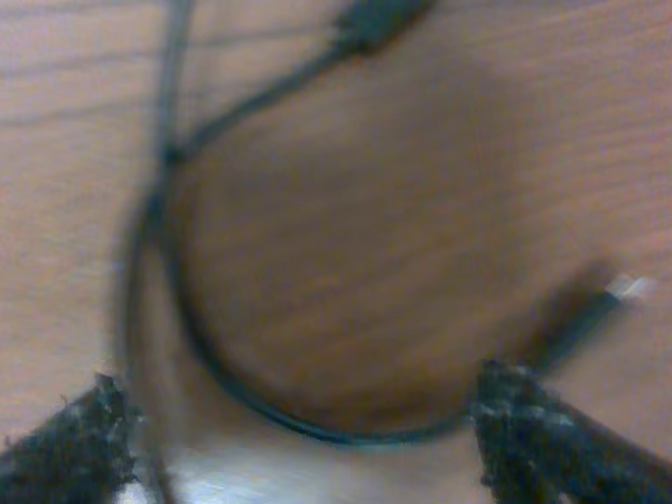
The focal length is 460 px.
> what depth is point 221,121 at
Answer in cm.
12.8 cm.
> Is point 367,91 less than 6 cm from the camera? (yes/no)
No.
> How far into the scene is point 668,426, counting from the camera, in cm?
12.4 cm.
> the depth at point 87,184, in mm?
124 mm.
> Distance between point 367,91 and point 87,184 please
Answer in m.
0.085 m.
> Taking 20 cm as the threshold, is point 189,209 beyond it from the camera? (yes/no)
No.
